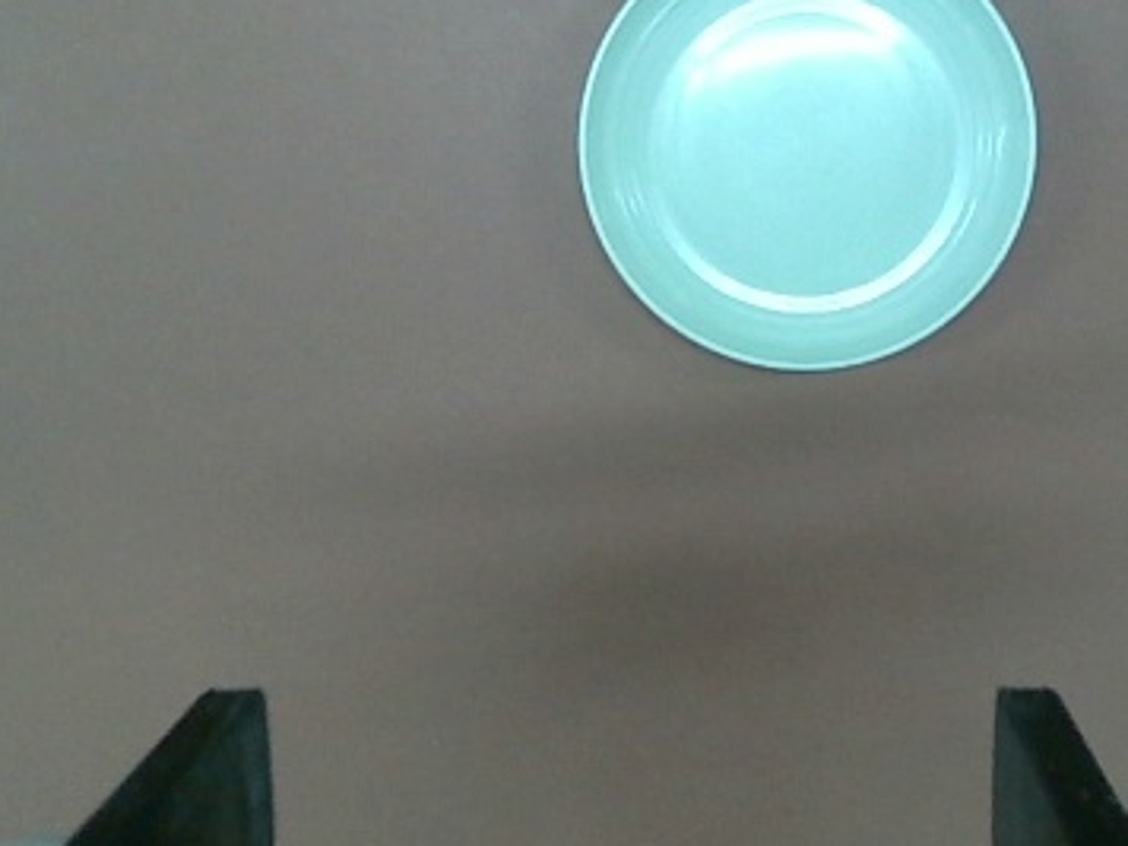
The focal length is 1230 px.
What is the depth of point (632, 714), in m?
0.577
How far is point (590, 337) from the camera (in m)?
0.564
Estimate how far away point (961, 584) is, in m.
0.570
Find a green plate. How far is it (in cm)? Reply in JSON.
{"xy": [806, 141], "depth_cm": 54.9}
